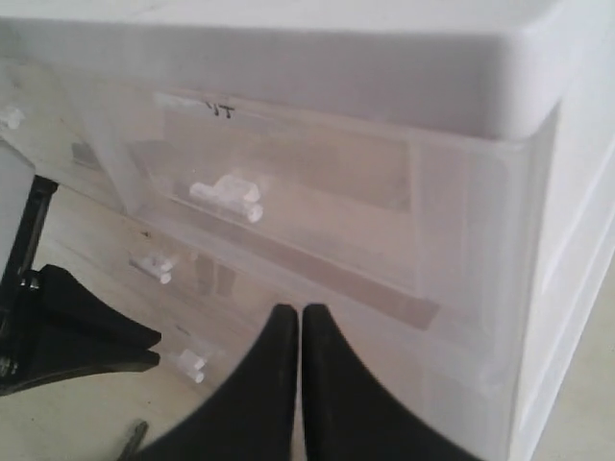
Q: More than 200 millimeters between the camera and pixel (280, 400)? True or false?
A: false
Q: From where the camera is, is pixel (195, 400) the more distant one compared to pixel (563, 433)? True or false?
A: true
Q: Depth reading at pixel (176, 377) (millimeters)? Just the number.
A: 319
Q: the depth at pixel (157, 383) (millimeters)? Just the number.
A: 318
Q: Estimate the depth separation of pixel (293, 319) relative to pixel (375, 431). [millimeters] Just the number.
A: 40
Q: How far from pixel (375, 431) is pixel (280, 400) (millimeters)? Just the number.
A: 16
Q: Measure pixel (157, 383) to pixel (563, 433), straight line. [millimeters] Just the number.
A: 243
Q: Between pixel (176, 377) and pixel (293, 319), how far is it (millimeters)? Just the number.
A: 245
